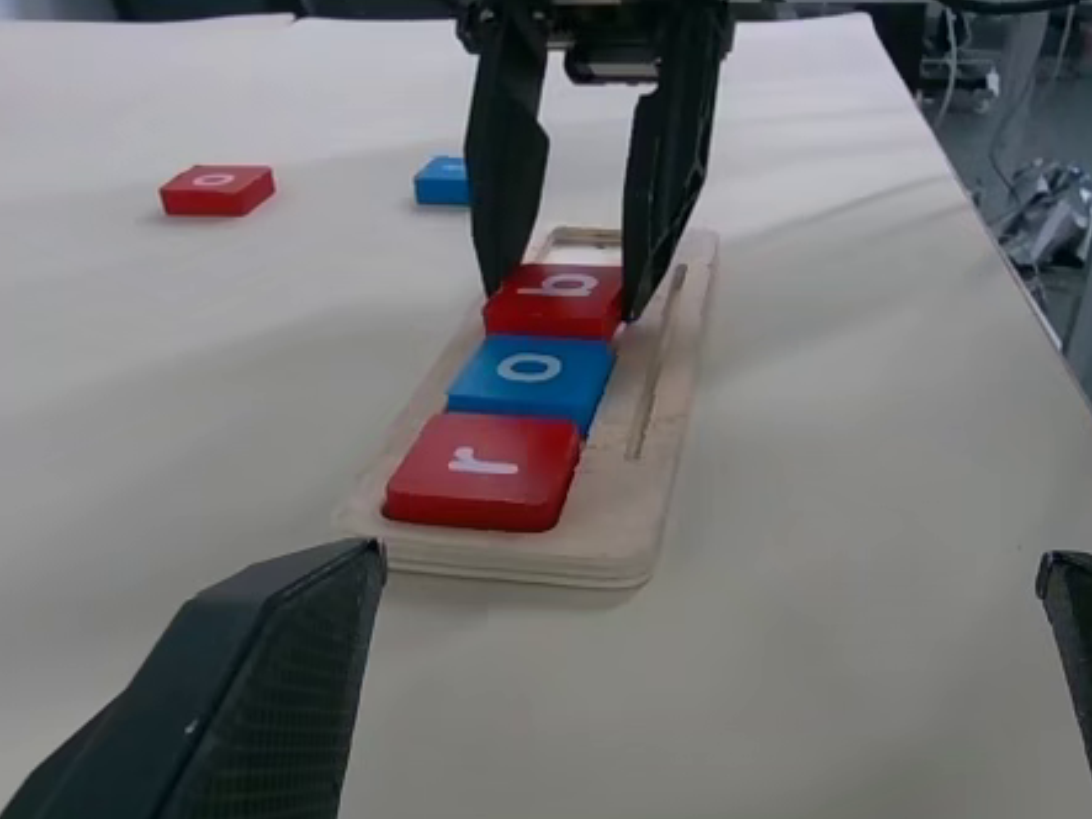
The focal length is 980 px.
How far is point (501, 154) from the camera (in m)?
0.233
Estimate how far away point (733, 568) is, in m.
0.172
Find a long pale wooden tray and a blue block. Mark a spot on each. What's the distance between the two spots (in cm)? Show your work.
Long pale wooden tray: pixel (605, 543), depth ≈ 16.8 cm
Blue block: pixel (516, 376), depth ≈ 20.5 cm
Gap in the image plane ≈ 4.0 cm
Depth gap = 20.5 - 16.8 = 3.7 cm
Distance = sqrt(gap in the image plane^2 + depth gap^2) = sqrt(4.0^2 + 3.7^2) = 5.4 cm
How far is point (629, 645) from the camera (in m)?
0.156
